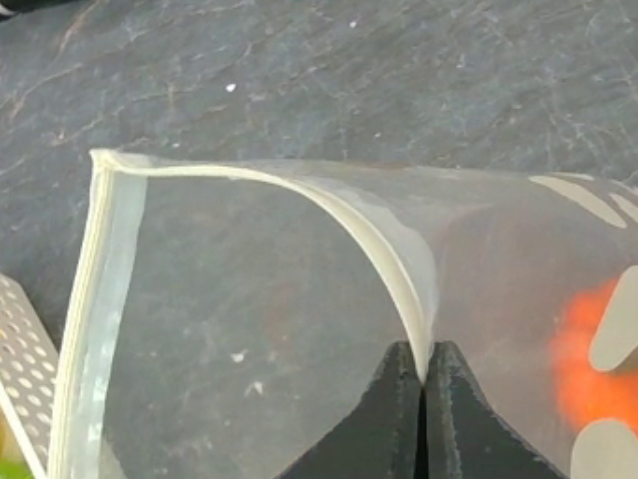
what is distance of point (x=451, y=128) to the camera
18.4 inches
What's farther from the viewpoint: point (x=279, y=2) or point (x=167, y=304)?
point (x=279, y=2)
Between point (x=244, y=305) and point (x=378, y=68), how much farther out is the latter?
11.7 inches
